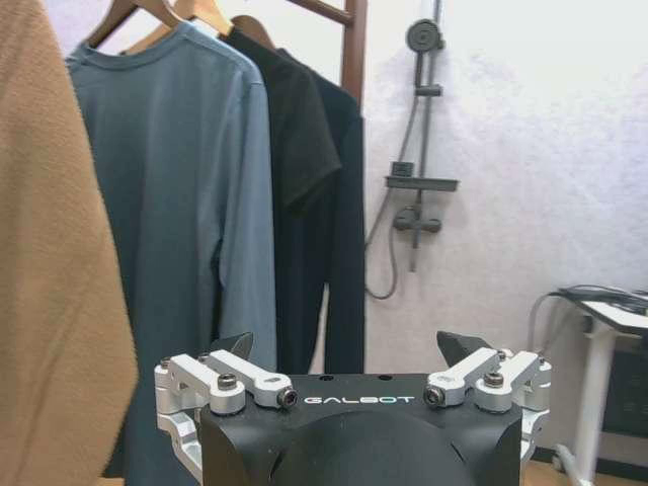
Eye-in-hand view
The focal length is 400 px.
Determine whether the surface at column 493, row 201 is positioned at a distance of less than 300 cm from the camera. Yes or no? Answer: Yes.
closer to camera: the surface at column 53, row 126 or the surface at column 554, row 313? Answer: The surface at column 53, row 126.
Check if the surface at column 22, row 280 is closer to camera than the surface at column 78, row 23. Yes or no? Answer: Yes.
